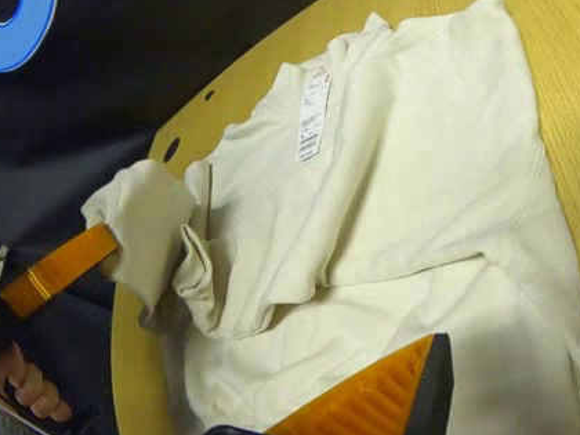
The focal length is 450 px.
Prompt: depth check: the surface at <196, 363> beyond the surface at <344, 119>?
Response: yes

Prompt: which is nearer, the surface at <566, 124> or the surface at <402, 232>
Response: surface at <566, 124>

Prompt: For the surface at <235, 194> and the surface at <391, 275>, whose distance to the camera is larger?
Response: surface at <235, 194>

